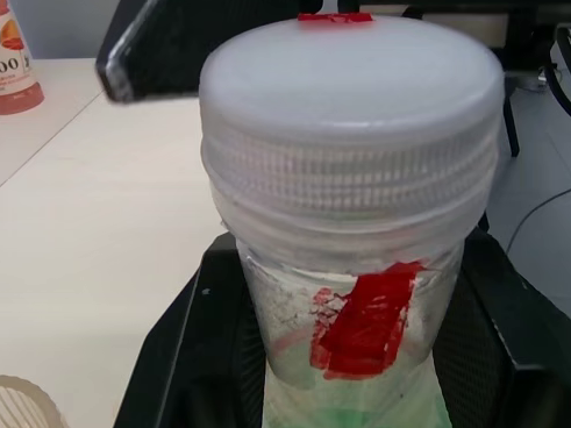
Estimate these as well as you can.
Of the two, the surface at [5, 190] and the surface at [340, 387], which is closest to the camera? Reply in plain English.
The surface at [340, 387] is nearer the lens.
From this vantage point, how far off is the surface at [257, 343] in cm? Reply in plain English.
Maybe 6.9 cm.
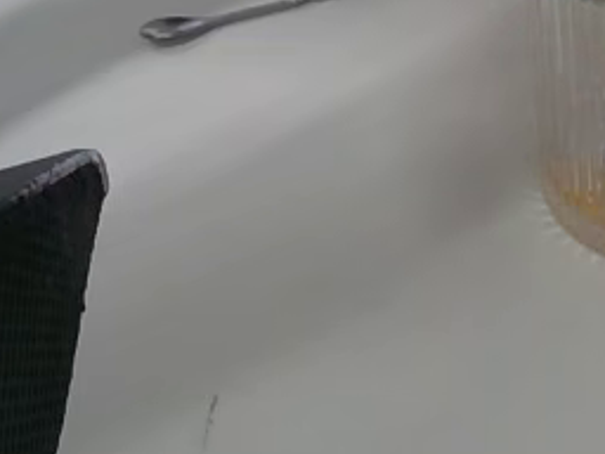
Of the two, the surface at [282, 185] and the surface at [29, 351], which is closest to the camera? Reply in plain English.
The surface at [29, 351] is nearer the lens.
From this vantage point, how far off is the surface at [223, 169] in cm? Reply in plain English.
Maybe 31.3 cm.
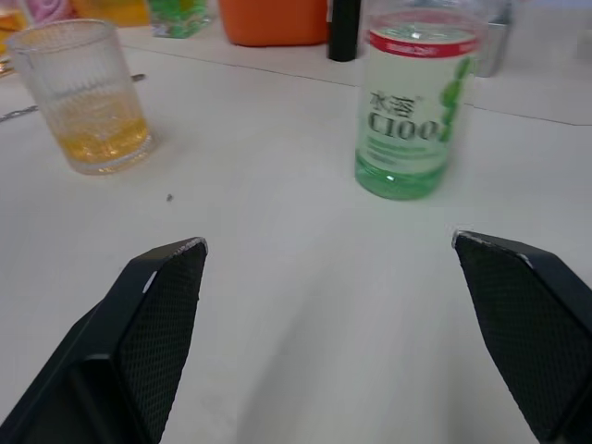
Of the two, the surface at [349, 327] and the surface at [84, 119], which is closest to the camera? Reply in plain English.
The surface at [349, 327] is nearer the lens.
From this vantage point, how far off is the surface at [499, 279] in cm? Reply in plain English.
Maybe 8.1 cm.
